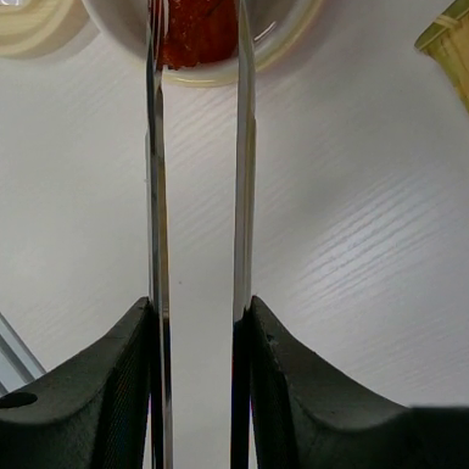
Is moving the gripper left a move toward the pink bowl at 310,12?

nope

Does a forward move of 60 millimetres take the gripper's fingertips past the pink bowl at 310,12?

nope

